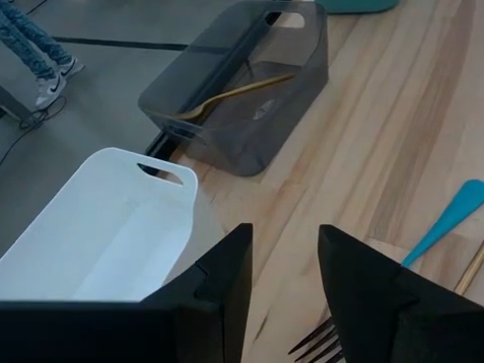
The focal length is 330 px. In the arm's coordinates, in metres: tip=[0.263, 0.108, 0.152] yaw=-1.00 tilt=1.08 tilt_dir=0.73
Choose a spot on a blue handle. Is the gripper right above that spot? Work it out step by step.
Blue handle: pixel (474, 193)
Where the gripper would land: (342, 356)
Gap right in the image ≈ 0.124 m
Gap up in the image ≈ 0.108 m
Image right, in the arm's axes = (cos(yaw), sin(yaw)) = (cos(-1.00), sin(-1.00)) = (0.540, -0.841)
Image up, in the arm's axes = (-sin(yaw), cos(yaw)) = (0.841, 0.540)
Move = gap right * image right + gap up * image up = 0.124 * (0.540, -0.841) + 0.108 * (0.841, 0.540) = (0.158, -0.046) m
Target = tip + move = (0.263, 0.108) + (0.158, -0.046) = (0.421, 0.062) m
Distance to move = sqrt(0.158^2 + (-0.046)^2) = 0.165 m
Lined up (within 0.02 m)? 0.165 >= 0.02, so no
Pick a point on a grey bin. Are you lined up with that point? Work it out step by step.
Grey bin: pixel (246, 51)
Where the gripper would land: (342, 356)
Gap right in the image ≈ -0.066 m
Gap up in the image ≈ 0.381 m
Image right, in the arm's axes = (cos(yaw), sin(yaw)) = (cos(-1.00), sin(-1.00)) = (0.540, -0.841)
Image up, in the arm's axes = (-sin(yaw), cos(yaw)) = (0.841, 0.540)
Move = gap right * image right + gap up * image up = -0.066 * (0.540, -0.841) + 0.381 * (0.841, 0.540) = (0.285, 0.261) m
Target = tip + move = (0.263, 0.108) + (0.285, 0.261) = (0.548, 0.369) m
Distance to move = sqrt(0.285^2 + 0.261^2) = 0.386 m
Lined up (within 0.02 m)? 0.386 >= 0.02, so no
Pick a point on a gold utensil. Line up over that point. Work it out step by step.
Gold utensil: pixel (474, 267)
Where the gripper would land: (342, 356)
Gap right in the image ≈ 0.102 m
Gap up in the image ≈ 0.050 m
Image right, in the arm's axes = (cos(yaw), sin(yaw)) = (cos(-1.00), sin(-1.00)) = (0.540, -0.841)
Image up, in the arm's axes = (-sin(yaw), cos(yaw)) = (0.841, 0.540)
Move = gap right * image right + gap up * image up = 0.102 * (0.540, -0.841) + 0.050 * (0.841, 0.540) = (0.097, -0.059) m
Target = tip + move = (0.263, 0.108) + (0.097, -0.059) = (0.360, 0.049) m
Distance to move = sqrt(0.097^2 + (-0.059)^2) = 0.114 m
Lined up to begin with (within 0.02 m)? 0.114 >= 0.02, so no
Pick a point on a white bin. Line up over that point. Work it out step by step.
White bin: pixel (122, 229)
Where the gripper would land: (342, 356)
Gap right in the image ≈ -0.208 m
Gap up in the image ≈ 0.135 m
Image right, in the arm's axes = (cos(yaw), sin(yaw)) = (cos(-1.00), sin(-1.00)) = (0.540, -0.841)
Image up, in the arm's axes = (-sin(yaw), cos(yaw)) = (0.841, 0.540)
Move = gap right * image right + gap up * image up = -0.208 * (0.540, -0.841) + 0.135 * (0.841, 0.540) = (0.001, 0.248) m
Target = tip + move = (0.263, 0.108) + (0.001, 0.248) = (0.264, 0.356) m
Distance to move = sqrt(0.001^2 + 0.248^2) = 0.248 m
Lined up to begin with (within 0.02 m)? 0.248 >= 0.02, so no
